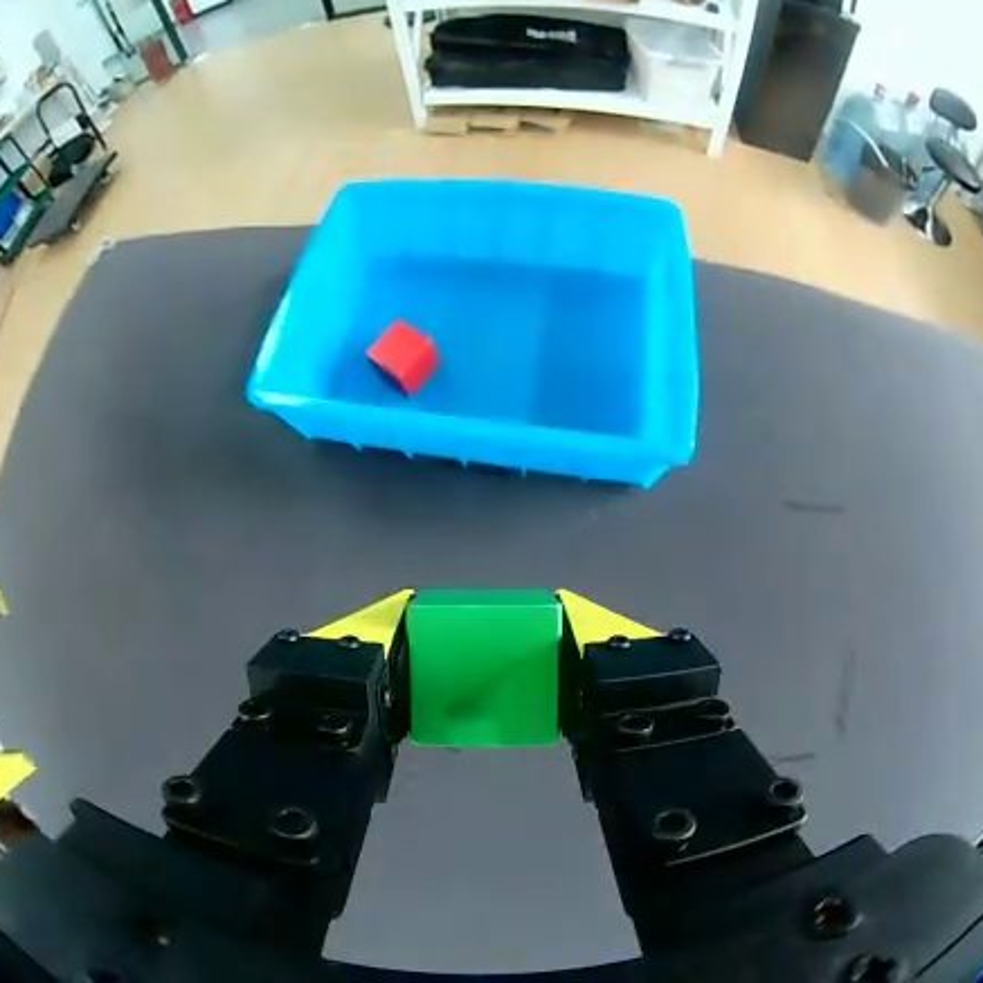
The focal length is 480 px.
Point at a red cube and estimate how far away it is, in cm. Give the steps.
Location: (403, 352)
Endpoints: (384, 332), (429, 377)
Size in pixels = √((429 − 384)² + (377 − 332)²) = 64 px
True size ≈ 3.9 cm
Distance from the camera = focal length × true size / size in pixels = 480 × 3.9 / 64 = 29.2 cm
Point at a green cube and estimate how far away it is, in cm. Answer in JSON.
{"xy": [484, 646], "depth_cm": 8.8}
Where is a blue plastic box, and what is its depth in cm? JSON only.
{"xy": [554, 295], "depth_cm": 32.0}
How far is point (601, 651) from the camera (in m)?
0.079
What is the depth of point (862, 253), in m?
1.210
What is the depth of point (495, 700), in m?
0.086
